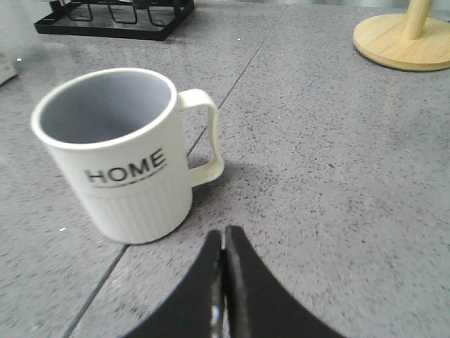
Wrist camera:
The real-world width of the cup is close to 0.099 metres.
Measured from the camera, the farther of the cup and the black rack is the black rack.
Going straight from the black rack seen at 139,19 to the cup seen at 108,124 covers 0.378 metres.
